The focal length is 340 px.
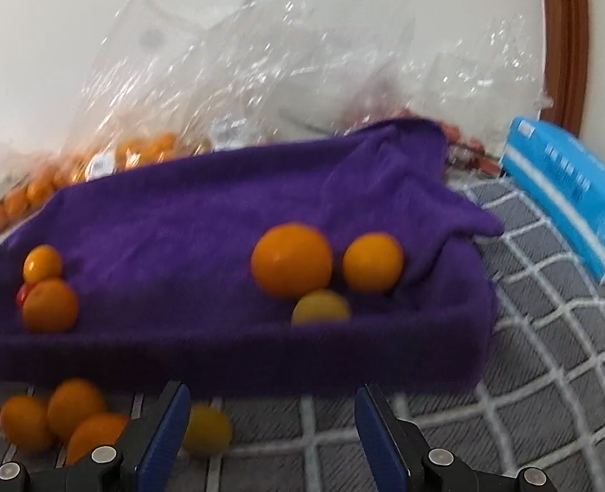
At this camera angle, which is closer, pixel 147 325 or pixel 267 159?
pixel 147 325

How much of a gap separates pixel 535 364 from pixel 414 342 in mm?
73

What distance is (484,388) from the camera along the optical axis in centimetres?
13.5

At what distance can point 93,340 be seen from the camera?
0.431 feet

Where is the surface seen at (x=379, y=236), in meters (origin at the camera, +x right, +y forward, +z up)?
(0.042, 0.182, 0.006)

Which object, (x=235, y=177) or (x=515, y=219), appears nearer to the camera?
(x=515, y=219)

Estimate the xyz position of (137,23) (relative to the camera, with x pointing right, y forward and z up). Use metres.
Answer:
(-0.163, 0.275, 0.247)

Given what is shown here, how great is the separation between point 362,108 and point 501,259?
19.0cm

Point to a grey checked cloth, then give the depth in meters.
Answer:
[322, 485], 0.109 meters

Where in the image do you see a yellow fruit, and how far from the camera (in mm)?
(320,307), 152 mm

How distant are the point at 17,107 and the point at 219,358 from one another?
0.530m

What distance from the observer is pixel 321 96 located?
30.2 cm

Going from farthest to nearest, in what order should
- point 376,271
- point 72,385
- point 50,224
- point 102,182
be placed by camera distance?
point 102,182, point 50,224, point 376,271, point 72,385

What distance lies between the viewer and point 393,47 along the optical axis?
10.05 inches

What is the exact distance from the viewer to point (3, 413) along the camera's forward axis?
10.4cm

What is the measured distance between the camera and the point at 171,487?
4.25 inches

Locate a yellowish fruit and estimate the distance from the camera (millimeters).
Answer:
(208, 430), 117 millimeters

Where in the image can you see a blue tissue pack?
[581,191]

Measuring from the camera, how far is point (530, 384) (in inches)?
5.01

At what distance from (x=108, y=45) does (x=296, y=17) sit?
0.679ft

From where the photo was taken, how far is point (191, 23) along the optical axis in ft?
0.996
